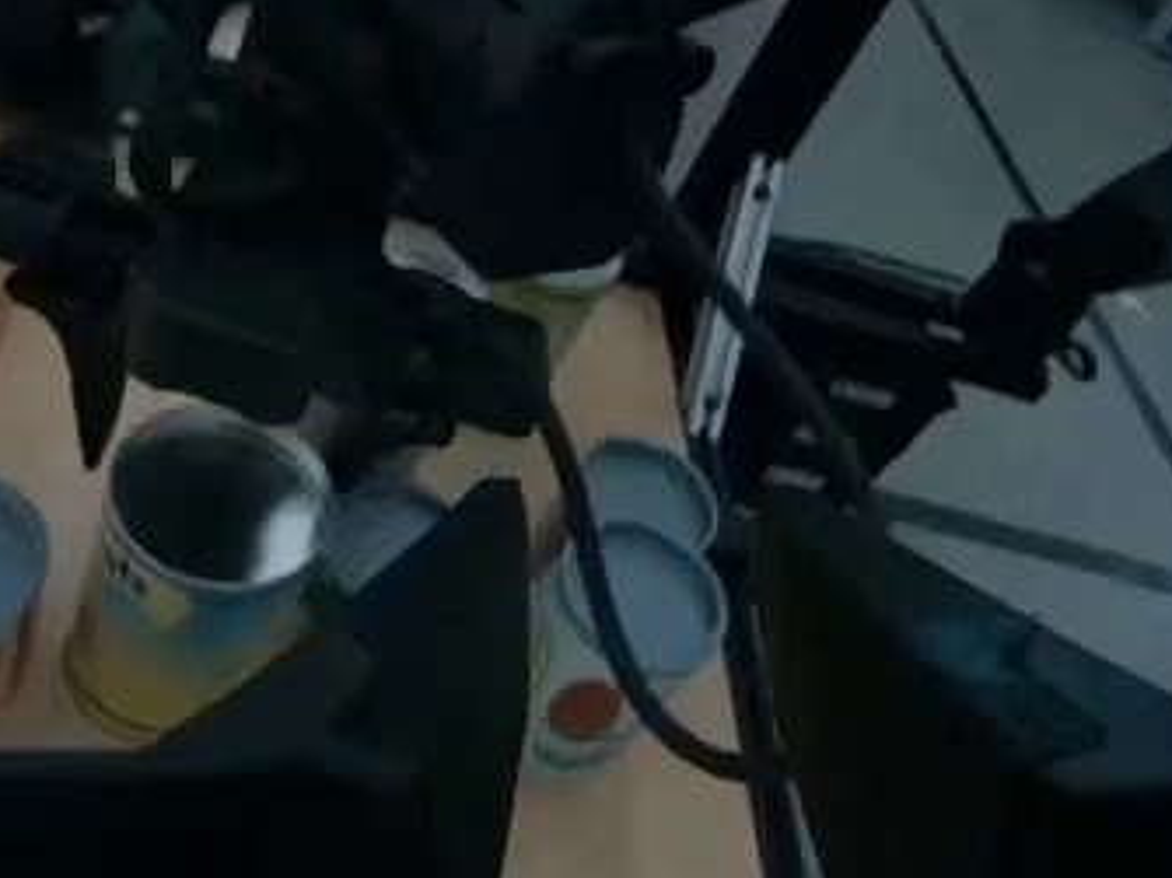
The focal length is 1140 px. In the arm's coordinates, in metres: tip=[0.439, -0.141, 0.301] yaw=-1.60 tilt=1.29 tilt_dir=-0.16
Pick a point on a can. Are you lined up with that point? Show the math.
Can: at (218, 491)
Going straight down, the gripper lands: below the image
Gap right in the image ≈ -0.037 m
Gap up in the image ≈ 0.173 m
Image right, in the arm's axes = (cos(yaw), sin(yaw)) = (cos(-1.60), sin(-1.60)) = (-0.029, -1.000)
Image up, in the arm's axes = (-sin(yaw), cos(yaw)) = (1.000, -0.029)
Move = gap right × image right + gap up × image up = -0.037 × (-0.029, -1.000) + 0.173 × (1.000, -0.029) = (0.174, 0.032) m
Target = tip + move = (0.439, -0.141) + (0.174, 0.032) = (0.613, -0.109) m
Distance to move = √(0.174² + 0.032²) = 0.177 m
Lined up (within 0.02 m)? 0.177 ≥ 0.02, so no
